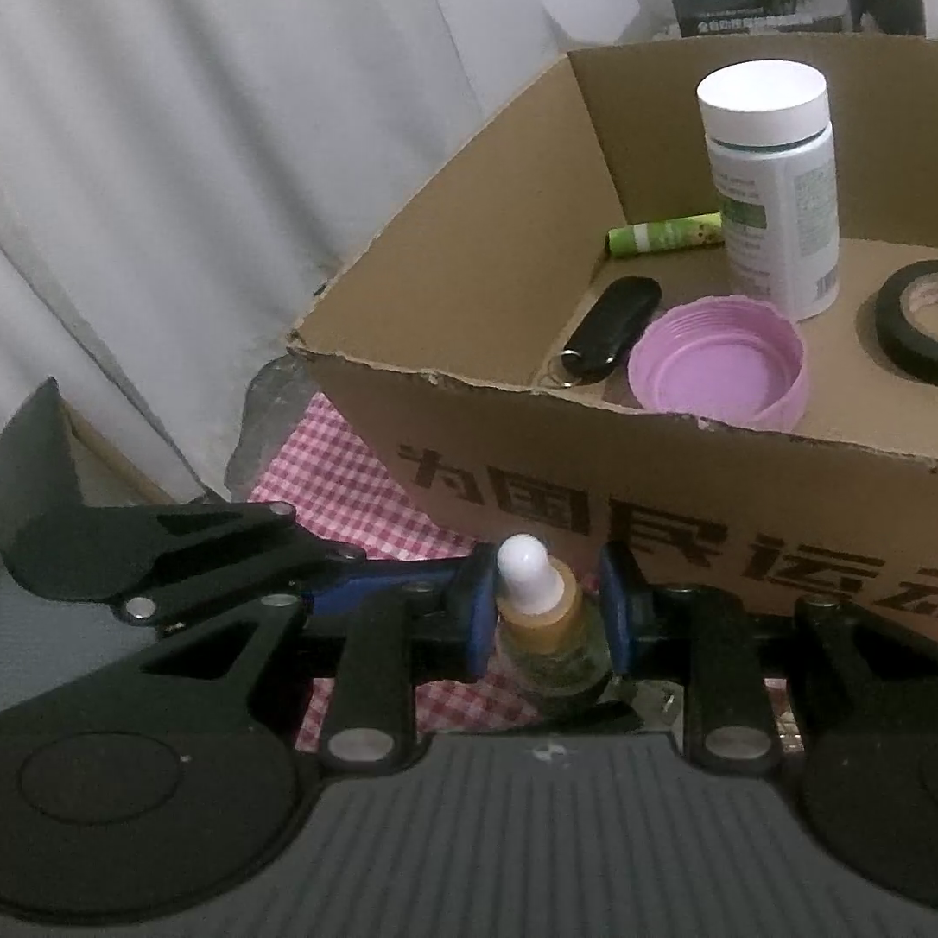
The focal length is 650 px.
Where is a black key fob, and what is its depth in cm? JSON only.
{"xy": [612, 330], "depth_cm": 29.0}
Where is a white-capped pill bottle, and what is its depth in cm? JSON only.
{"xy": [772, 187], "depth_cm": 22.2}
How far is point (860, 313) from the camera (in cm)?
26.3
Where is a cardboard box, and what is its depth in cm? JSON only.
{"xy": [815, 559], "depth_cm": 14.2}
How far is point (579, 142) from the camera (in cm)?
30.4
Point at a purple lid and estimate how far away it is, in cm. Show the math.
Pixel: (716, 369)
Edge pixels: (637, 343), (807, 372)
Size in the image = sqrt((807 - 637)^2 + (372 - 343)^2) = 172 px
Real size ≈ 7.0 cm
Depth = focal length * real size / size in the image = 650 * 7.0 / 172 = 26.5 cm
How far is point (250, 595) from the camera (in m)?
0.143
